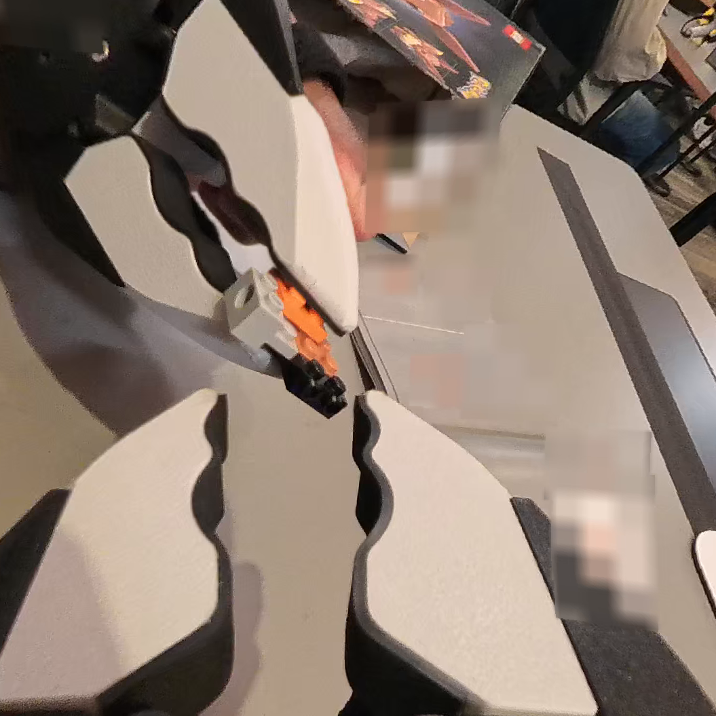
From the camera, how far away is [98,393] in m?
0.234

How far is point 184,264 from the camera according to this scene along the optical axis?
0.144m

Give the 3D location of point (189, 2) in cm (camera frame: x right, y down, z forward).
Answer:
(-4.7, -9.2, 15.4)

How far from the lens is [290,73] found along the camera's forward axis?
140mm

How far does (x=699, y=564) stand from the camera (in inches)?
14.77

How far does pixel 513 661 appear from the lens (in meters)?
0.066

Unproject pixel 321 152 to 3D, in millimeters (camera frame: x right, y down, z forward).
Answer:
(-11, -48, 141)

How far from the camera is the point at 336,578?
0.781 feet

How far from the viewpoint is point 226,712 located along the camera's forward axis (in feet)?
0.597

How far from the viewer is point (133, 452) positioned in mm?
97

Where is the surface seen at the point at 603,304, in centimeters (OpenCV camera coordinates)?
(21.5, -4.2, 54.1)

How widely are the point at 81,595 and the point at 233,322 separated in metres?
0.070

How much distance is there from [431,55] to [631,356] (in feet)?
0.965

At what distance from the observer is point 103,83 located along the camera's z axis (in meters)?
0.161
